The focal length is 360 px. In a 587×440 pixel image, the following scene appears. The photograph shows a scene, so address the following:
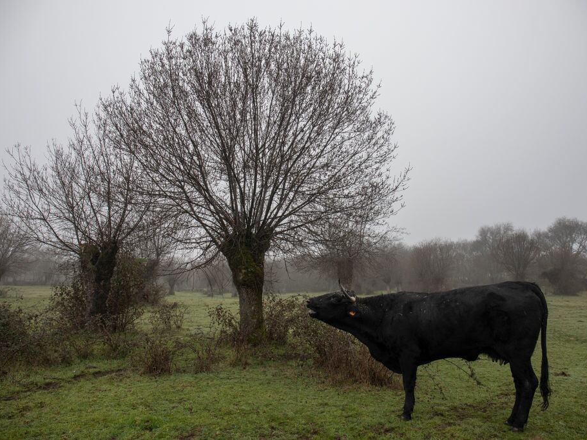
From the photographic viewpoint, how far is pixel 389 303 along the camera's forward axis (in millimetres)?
7434

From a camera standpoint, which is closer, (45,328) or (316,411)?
(316,411)

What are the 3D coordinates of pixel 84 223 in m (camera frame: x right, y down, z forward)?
(-8.75, 0.13, 15.11)

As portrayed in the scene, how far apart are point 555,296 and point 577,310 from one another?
17.6 metres

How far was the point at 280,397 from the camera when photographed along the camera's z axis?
313 inches

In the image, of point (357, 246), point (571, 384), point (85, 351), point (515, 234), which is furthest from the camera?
point (515, 234)

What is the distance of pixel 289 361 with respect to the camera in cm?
1122

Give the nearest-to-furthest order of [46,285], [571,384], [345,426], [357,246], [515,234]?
[345,426]
[571,384]
[357,246]
[515,234]
[46,285]

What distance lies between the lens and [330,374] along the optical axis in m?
9.19

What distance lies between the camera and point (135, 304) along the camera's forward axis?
47.7ft

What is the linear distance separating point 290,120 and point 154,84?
4502 mm

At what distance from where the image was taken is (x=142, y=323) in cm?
1768

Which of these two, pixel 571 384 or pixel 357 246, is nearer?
pixel 571 384

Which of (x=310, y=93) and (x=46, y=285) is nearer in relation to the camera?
(x=310, y=93)

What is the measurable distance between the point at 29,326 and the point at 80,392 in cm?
408

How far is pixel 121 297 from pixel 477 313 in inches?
519

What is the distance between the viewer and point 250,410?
7.12 metres

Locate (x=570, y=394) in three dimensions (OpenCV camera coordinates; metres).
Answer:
(6.17, 3.89, 7.92)

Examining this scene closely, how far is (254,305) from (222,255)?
88.0 inches

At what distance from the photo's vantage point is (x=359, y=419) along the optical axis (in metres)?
6.58

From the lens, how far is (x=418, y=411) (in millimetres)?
7020

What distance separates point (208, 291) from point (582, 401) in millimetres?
42408

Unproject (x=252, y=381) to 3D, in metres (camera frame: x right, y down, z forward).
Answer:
(-1.04, 4.11, 9.17)
